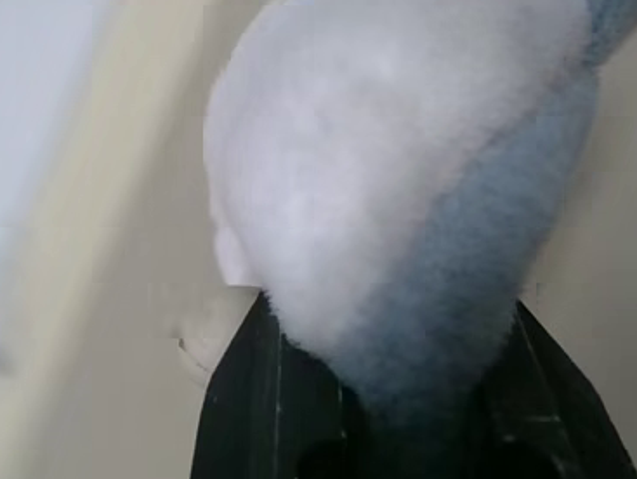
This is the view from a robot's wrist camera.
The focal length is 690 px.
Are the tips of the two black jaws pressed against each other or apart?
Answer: Apart
Let me check the distance from the surface at x=419, y=240 to the surface at x=389, y=308. Use cm.
Answer: 0.7 centimeters
Quick one: depth of the point seen at x=401, y=129? Use cm.
Answer: 6.5 centimeters
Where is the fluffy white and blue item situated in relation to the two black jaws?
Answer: Between the jaws
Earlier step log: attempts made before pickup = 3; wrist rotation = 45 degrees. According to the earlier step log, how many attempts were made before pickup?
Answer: 3 attempts
Using depth, how far is the surface at x=358, y=386 from the surface at x=479, y=370? Use cm.
Answer: 1.1 centimeters
Checking: how far is the point seen at x=401, y=129 from the surface at x=360, y=170? Use cm.
Answer: 0.6 centimeters
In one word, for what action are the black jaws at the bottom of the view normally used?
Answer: Gripping
